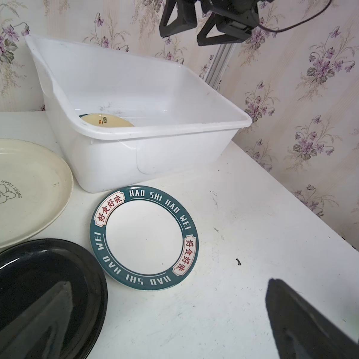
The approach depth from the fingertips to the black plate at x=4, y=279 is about 0.10 m.
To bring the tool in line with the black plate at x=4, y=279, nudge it left.
